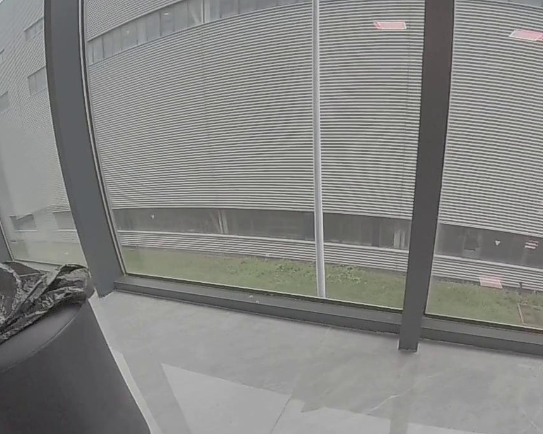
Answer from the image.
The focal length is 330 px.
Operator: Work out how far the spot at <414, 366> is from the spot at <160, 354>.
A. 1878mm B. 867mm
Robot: B.
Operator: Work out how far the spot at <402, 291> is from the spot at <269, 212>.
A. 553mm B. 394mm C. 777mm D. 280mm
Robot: A.
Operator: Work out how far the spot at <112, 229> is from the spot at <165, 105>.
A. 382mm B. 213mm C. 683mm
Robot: C.
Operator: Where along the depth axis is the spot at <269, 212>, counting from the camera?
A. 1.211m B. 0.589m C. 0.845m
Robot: A.
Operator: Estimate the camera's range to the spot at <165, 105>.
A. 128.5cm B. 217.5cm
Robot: A.
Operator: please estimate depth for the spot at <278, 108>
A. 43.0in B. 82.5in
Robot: A.
